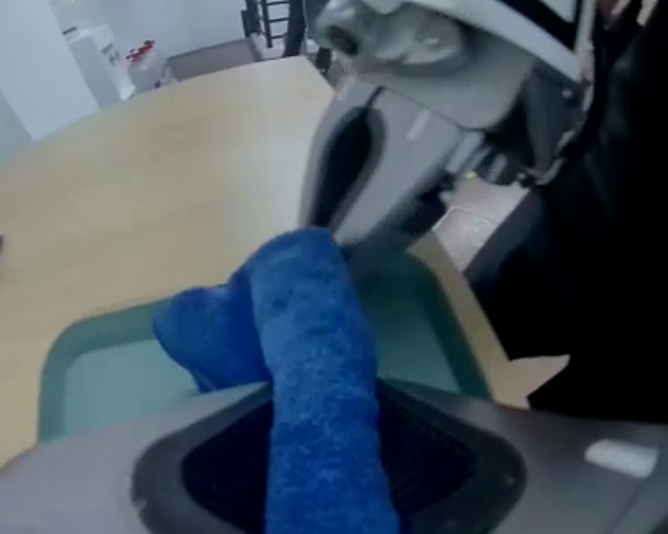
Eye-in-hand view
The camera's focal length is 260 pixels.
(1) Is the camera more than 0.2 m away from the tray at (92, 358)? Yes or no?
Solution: No
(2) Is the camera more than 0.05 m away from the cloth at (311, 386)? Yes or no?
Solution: Yes
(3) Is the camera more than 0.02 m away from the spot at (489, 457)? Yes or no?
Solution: Yes
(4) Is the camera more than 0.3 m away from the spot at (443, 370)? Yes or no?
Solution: No
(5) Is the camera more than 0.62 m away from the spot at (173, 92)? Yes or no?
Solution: No
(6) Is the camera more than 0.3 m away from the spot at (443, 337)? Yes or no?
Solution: No
